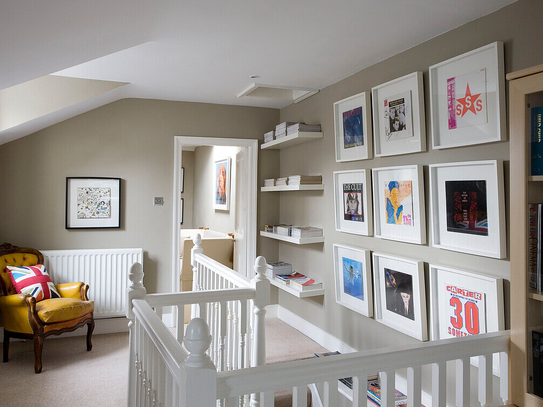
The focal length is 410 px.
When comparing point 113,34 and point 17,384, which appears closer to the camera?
point 113,34

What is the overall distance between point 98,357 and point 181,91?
2.63 metres

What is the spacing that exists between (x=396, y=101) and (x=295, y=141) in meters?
1.53

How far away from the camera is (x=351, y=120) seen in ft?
11.3

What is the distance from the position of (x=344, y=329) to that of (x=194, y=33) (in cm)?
267

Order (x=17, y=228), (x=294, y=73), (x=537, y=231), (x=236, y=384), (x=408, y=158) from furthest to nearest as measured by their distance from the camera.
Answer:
(x=17, y=228) → (x=294, y=73) → (x=408, y=158) → (x=537, y=231) → (x=236, y=384)

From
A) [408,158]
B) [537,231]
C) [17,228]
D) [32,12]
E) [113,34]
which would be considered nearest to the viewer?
[537,231]

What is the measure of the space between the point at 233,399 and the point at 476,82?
2055mm

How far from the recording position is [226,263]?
587cm

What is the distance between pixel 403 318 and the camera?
112 inches

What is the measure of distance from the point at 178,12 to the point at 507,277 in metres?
2.24

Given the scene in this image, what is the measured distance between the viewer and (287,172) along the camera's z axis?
4.83m

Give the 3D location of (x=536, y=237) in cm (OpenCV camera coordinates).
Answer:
(96, 12, 147)

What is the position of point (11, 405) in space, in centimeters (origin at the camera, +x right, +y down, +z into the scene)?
(-178, 139, 288)

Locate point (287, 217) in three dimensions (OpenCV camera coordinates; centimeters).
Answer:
(19, 16, 480)

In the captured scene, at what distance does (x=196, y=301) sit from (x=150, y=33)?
5.33ft

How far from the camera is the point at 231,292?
231cm

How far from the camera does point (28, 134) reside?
13.6 feet

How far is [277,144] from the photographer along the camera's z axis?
4.55 m

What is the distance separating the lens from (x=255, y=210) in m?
4.86

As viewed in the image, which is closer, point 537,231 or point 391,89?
point 537,231

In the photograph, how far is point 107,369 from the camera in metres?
3.50

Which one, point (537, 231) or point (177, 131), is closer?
point (537, 231)
